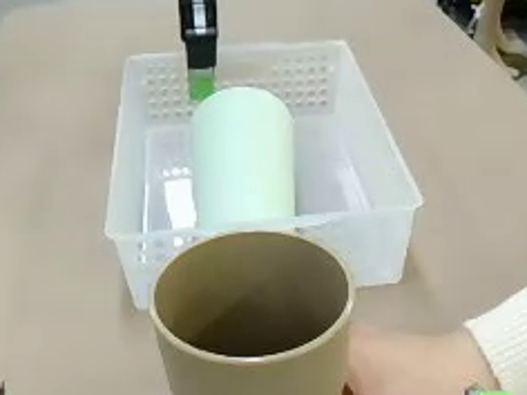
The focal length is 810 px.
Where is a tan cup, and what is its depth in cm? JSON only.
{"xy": [251, 306], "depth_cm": 38.7}
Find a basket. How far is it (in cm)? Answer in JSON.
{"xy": [340, 141], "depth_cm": 73.8}
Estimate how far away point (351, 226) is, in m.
0.53
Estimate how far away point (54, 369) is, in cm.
51.9
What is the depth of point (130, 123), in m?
0.68
